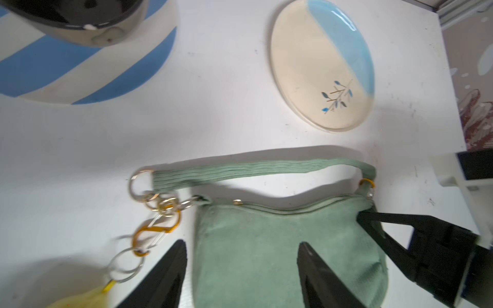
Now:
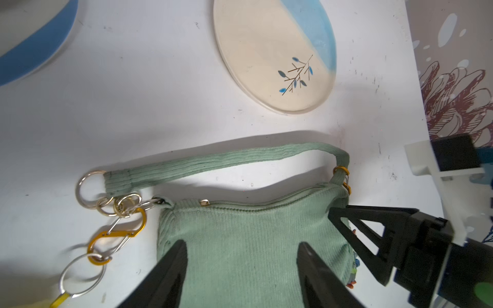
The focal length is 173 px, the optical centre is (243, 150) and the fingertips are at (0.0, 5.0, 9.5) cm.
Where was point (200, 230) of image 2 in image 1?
[234, 226]
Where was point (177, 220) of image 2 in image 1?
[215, 215]
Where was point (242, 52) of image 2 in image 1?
[292, 75]
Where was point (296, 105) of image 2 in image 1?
[337, 124]
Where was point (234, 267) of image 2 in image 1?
[261, 266]
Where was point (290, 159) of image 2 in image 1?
[318, 172]
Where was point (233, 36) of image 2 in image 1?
[285, 62]
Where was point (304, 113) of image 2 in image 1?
[344, 131]
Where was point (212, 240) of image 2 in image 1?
[244, 237]
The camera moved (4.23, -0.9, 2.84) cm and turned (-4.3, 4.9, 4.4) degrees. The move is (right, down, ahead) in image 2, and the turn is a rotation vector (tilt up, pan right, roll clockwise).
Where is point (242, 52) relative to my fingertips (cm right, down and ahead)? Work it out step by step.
Same point in image 1: (292, 75)
Lens distortion: small
Without the rotation = (292, 75) rotated by (4.3, -4.9, -4.4) degrees = (271, 58)
Shift in x = 271 - 242 = 29 px
Pixels from centre = 271 - 243 = 28 px
Depth = (focal length * move right - pixels from centre * move ahead) / shift = (173 * 4.23 - 28 * 2.84) / 29 = (731.79 - 79.52) / 29 = 652.27 / 29 = 22.5 cm
Right of the camera ≈ -0.1 cm
Down from the camera ≈ -12.0 cm
From the fingertips = (right, down, depth) - fingertips = (-0.1, -12.0, 22.5) - (0.0, 5.0, 9.5) = (-0.1, -17.0, 13.0) cm
Is that point where the fingertips would close? no
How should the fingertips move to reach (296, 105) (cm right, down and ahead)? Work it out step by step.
Same point in image 1: (337, 124)
Lens distortion: small
Without the rotation = (337, 124) rotated by (4.3, -4.9, -4.4) degrees = (317, 105)
Shift in x = 317 - 296 = 21 px
Pixels from centre = 317 - 243 = 74 px
Depth = (focal length * move right - pixels from centre * move ahead) / shift = (173 * 4.23 - 74 * 2.84) / 21 = (731.79 - 210.16) / 21 = 521.63 / 21 = 24.8 cm
Right of the camera ≈ 7.7 cm
Down from the camera ≈ -6.1 cm
From the fingertips = (right, down, depth) - fingertips = (7.7, -6.1, 24.8) - (0.0, 5.0, 9.5) = (7.7, -11.1, 15.3) cm
Is that point where the fingertips would close? no
